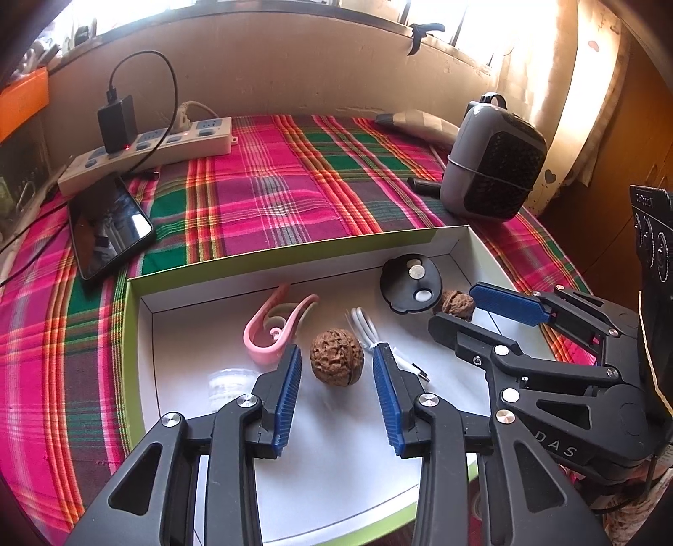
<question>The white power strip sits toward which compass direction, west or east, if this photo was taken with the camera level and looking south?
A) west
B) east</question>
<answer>B</answer>
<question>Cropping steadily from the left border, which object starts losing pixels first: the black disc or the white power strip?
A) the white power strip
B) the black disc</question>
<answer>A</answer>
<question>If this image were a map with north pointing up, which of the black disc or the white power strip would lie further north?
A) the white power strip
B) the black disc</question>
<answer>A</answer>
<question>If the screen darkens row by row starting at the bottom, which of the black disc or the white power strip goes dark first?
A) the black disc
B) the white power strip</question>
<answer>A</answer>
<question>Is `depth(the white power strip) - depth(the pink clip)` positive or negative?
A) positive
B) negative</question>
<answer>A</answer>
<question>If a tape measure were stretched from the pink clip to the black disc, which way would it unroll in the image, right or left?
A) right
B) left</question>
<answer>A</answer>
